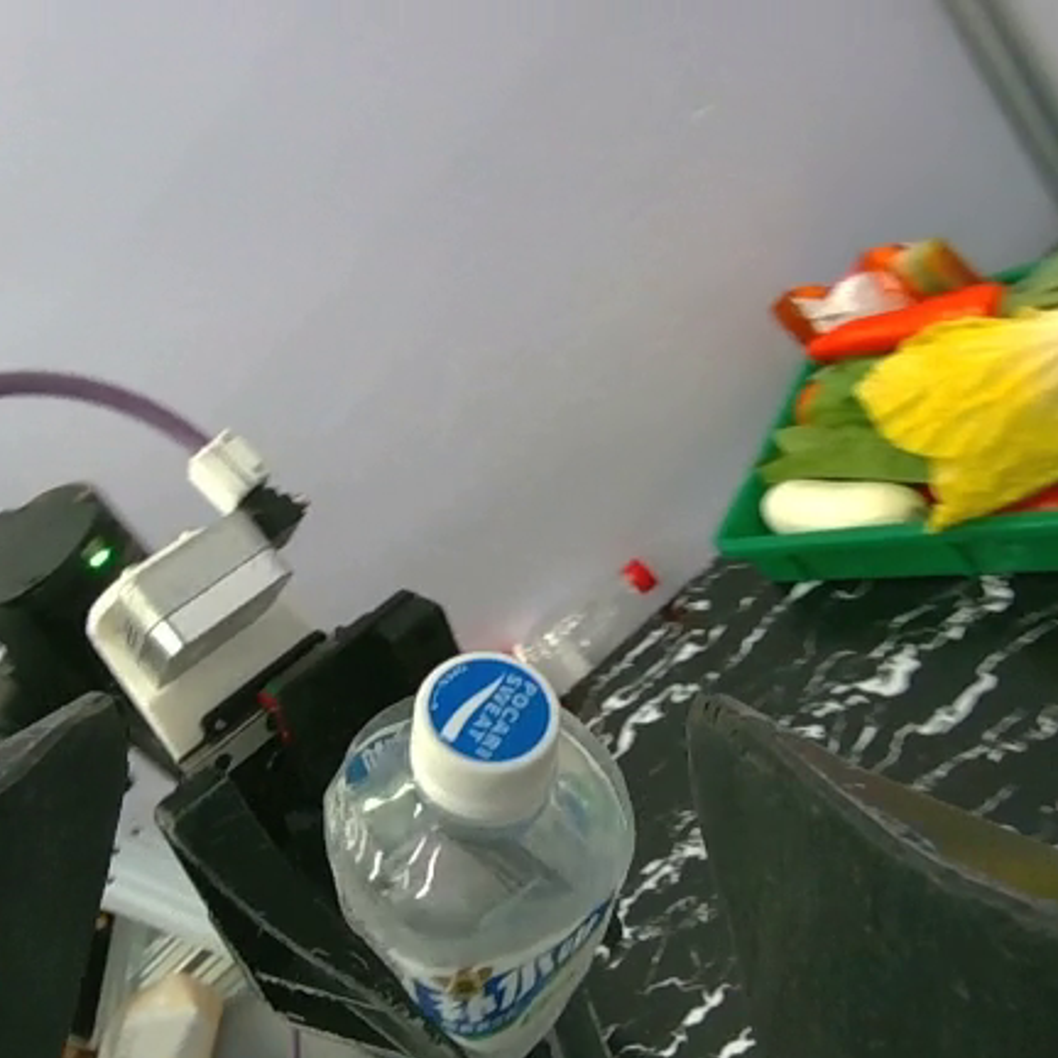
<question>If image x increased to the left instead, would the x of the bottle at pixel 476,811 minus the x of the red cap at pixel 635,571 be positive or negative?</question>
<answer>positive</answer>
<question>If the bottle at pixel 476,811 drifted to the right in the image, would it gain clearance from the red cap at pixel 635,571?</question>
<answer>no</answer>
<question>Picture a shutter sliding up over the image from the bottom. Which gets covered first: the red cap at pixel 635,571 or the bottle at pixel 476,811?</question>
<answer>the bottle</answer>
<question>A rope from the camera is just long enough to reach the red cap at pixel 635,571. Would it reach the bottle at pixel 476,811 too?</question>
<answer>yes</answer>
